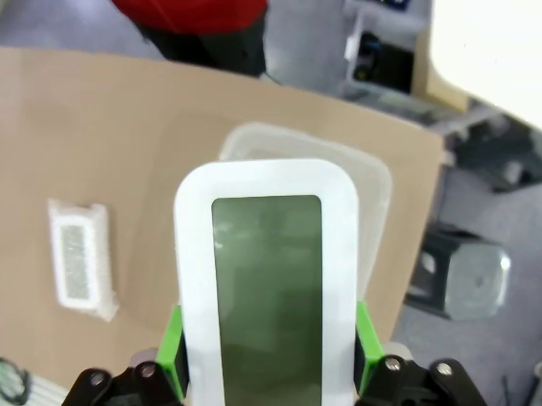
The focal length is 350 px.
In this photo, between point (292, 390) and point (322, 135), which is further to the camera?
point (322, 135)

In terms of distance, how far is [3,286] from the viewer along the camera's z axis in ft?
1.633

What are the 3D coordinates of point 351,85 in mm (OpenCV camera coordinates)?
(313, -457, 1289)

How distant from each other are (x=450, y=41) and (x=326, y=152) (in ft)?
1.143

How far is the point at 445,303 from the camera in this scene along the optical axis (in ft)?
3.262

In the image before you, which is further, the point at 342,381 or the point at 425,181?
the point at 425,181

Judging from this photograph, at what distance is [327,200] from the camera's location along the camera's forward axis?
0.114m

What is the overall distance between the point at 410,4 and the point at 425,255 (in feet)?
3.800

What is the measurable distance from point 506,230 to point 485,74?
3.995ft

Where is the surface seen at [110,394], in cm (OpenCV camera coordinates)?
(-4.9, 5.8, 8.8)

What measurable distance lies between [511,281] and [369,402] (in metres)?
1.799

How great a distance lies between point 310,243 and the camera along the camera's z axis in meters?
0.113

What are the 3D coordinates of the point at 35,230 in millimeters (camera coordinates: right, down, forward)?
(-398, 42, 499)

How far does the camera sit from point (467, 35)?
0.512 meters

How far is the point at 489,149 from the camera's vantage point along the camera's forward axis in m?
1.175

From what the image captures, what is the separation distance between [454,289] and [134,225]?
0.965m

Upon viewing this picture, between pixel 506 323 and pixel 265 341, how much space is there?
1852 millimetres

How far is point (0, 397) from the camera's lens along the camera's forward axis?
62.9 cm

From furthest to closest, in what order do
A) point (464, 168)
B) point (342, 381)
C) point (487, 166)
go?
point (464, 168), point (487, 166), point (342, 381)

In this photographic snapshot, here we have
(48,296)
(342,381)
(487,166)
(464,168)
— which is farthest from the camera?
(464,168)

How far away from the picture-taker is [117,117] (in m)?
0.500

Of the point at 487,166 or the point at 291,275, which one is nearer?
the point at 291,275

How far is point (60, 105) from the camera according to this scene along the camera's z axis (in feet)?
1.634
